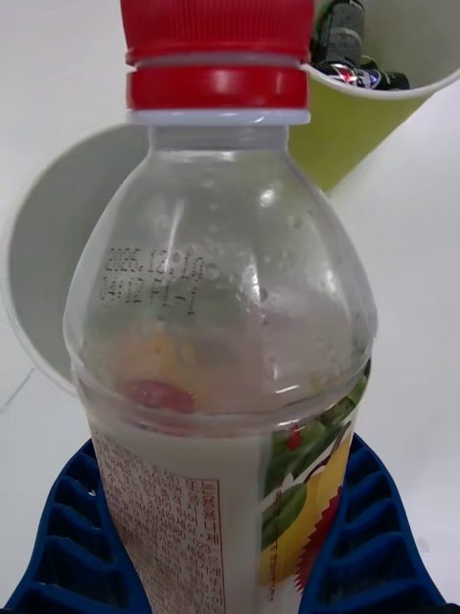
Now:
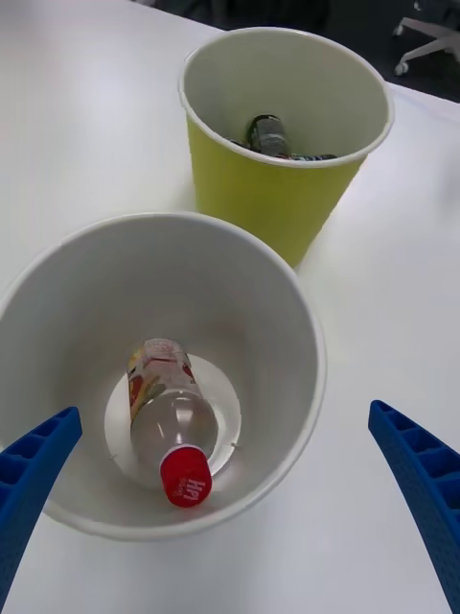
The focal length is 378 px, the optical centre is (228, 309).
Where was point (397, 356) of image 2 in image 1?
[402, 301]
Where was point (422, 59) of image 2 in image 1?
out of view
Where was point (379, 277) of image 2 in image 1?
[416, 218]
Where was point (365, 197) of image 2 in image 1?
[435, 121]
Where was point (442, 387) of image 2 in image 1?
[434, 339]
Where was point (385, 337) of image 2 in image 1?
[398, 280]
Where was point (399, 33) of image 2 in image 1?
out of view
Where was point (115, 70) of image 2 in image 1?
out of view
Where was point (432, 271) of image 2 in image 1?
out of view
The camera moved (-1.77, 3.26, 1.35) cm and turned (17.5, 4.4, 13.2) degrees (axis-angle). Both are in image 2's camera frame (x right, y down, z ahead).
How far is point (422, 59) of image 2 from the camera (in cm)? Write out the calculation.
Match in image 1: out of view, so can't triangulate
Estimated depth ≈ 209.8 cm
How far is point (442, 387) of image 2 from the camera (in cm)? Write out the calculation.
Match in image 1: (434, 339)
Lens distortion: small
With the camera's turn undone = (434, 339) rotated by (-17.5, -4.4, -13.2) degrees = (422, 410)
Parallax in y = 410 - 387 = 23 px
Pixels from centre = 410 - 309 = 101 px
Depth = (focal length * move down - pixels from centre * move ahead) / parallax = (378 * 3.26 - 101 * 1.35) / 23 = (1232.28 - 136.35) / 23 = 1095.93 / 23 = 47.6 cm
